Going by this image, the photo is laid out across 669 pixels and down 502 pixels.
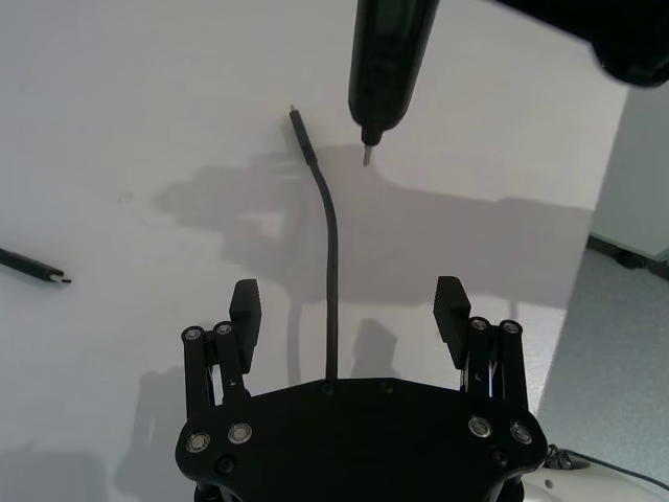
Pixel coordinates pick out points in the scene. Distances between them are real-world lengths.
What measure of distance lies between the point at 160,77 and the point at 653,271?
5.081 feet

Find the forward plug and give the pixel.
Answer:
(300, 123)

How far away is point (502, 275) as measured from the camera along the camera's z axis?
232 mm

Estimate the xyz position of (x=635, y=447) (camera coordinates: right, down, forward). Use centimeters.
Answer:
(79.2, 51.0, 107.0)

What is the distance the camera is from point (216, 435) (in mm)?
102

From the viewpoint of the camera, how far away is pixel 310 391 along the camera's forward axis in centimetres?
11.3

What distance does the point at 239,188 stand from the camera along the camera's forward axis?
0.251m

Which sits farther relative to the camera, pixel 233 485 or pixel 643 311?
pixel 643 311

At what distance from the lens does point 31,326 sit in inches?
8.09

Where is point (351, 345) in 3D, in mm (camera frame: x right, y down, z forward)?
(9, 48, 211)

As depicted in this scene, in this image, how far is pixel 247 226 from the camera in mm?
239

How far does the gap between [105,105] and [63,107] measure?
0.084 ft

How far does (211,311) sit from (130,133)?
5.45 inches

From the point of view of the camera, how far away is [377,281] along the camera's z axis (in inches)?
8.87

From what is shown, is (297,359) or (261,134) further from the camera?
(261,134)

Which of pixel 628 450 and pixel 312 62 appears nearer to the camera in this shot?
pixel 312 62

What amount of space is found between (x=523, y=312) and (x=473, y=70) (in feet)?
0.610

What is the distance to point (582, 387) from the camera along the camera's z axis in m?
1.108
